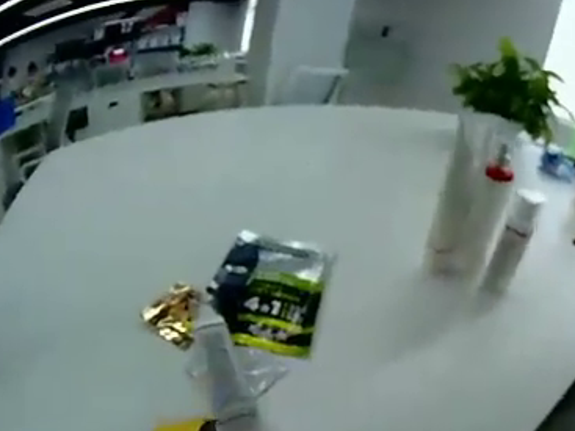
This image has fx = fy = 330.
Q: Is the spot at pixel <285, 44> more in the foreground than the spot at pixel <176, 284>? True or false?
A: False
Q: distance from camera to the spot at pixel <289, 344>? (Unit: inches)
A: 10.4
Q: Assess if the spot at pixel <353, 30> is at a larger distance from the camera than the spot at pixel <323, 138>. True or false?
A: True
